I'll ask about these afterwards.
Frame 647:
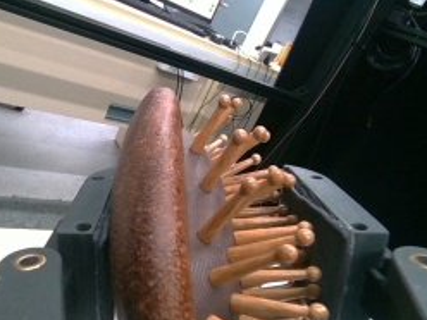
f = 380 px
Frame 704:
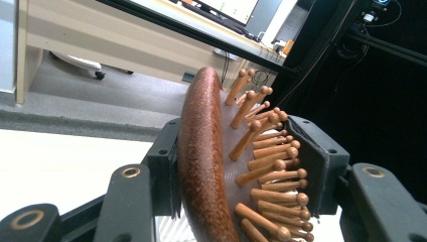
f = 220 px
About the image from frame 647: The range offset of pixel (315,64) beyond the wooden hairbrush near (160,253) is 127 centimetres.
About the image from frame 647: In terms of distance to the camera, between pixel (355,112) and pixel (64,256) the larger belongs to pixel (355,112).
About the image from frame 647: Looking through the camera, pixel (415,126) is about 130 centimetres away.
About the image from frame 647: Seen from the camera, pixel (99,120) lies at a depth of 139 centimetres.
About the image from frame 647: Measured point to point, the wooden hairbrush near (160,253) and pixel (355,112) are 144 centimetres apart.
